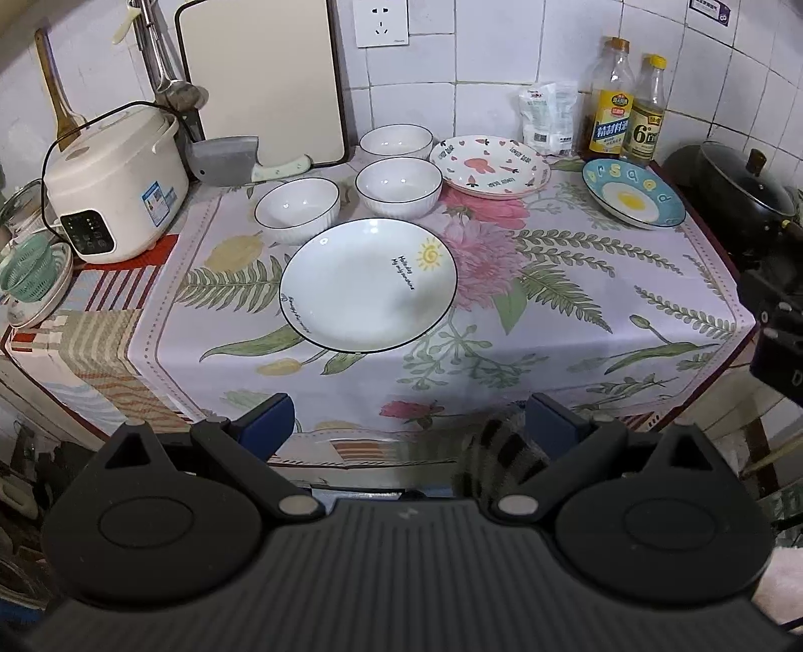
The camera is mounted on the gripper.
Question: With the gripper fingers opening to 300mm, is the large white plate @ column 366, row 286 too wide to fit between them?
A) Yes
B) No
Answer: B)

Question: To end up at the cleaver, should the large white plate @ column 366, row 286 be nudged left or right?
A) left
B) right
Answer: A)

